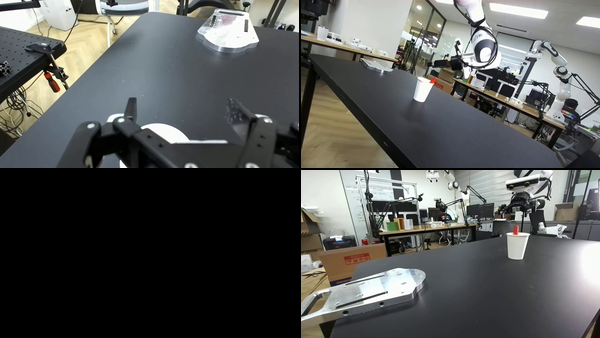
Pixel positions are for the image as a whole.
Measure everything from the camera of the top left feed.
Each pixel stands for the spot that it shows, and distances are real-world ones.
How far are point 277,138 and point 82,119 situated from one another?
348 mm

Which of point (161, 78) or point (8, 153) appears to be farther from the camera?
point (161, 78)

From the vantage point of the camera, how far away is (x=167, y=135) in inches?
8.54

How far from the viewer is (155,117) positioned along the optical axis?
0.37 m

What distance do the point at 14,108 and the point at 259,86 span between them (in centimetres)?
145.0

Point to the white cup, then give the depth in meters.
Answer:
(164,131), 0.222 meters

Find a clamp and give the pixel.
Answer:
(53, 65)

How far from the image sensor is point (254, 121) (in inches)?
4.88

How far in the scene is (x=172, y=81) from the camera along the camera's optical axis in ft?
1.47

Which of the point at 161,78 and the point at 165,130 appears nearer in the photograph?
the point at 165,130

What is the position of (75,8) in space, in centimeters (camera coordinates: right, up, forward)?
(-109.4, 112.6, 251.0)

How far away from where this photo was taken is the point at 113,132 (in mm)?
112

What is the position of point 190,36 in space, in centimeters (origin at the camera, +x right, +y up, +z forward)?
(14.1, 17.0, 60.0)

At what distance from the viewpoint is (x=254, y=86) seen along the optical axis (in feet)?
1.40

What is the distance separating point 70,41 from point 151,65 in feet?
6.23

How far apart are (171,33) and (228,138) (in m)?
0.42

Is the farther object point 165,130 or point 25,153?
point 25,153

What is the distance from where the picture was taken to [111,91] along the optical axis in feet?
1.39

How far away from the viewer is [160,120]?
363 millimetres
